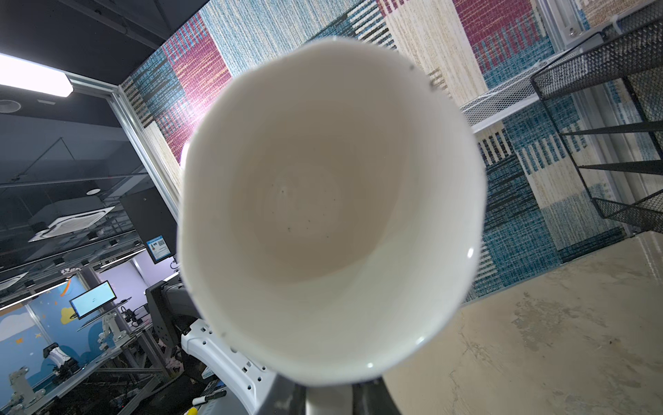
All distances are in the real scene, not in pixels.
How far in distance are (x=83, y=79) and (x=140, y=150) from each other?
0.636 feet

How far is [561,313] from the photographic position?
42.6cm

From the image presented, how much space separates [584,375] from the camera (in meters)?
0.33

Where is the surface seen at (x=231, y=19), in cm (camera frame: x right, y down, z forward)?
(-24.8, -44.5, 60.1)

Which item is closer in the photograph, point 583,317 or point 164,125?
point 583,317

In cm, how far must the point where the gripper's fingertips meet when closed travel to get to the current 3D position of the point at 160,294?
42.7

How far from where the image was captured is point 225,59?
2.038ft

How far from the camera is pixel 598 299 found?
0.41 m

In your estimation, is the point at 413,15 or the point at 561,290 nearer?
the point at 561,290

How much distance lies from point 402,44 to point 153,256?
946 millimetres

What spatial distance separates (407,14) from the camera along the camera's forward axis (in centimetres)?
54.0

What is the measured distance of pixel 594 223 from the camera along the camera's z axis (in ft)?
1.82

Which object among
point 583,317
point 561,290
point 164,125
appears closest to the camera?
point 583,317

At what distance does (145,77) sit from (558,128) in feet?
3.53

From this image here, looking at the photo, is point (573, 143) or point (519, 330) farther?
point (573, 143)

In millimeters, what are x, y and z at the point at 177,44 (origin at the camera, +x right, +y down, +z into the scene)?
(-408, -406, 635)

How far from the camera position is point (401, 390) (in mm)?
455

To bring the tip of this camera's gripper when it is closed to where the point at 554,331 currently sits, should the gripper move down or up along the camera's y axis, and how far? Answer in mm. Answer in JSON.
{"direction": "down", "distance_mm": 155}

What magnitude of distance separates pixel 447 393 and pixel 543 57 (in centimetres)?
67.9

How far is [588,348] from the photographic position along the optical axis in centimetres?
35.9

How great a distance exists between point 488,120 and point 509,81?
0.09m

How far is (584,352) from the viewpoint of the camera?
1.170 ft

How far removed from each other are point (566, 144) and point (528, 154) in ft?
0.26

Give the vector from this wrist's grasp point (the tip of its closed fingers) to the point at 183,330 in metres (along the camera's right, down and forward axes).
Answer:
(-0.254, 0.158, 0.321)

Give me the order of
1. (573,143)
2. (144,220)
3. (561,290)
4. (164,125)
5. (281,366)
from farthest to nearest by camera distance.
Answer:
(144,220) > (164,125) > (573,143) > (561,290) > (281,366)

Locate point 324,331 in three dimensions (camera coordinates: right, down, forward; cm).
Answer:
(-0.1, 3.9, 7.6)

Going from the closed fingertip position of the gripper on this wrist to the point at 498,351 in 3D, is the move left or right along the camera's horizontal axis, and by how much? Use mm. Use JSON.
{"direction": "right", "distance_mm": 312}
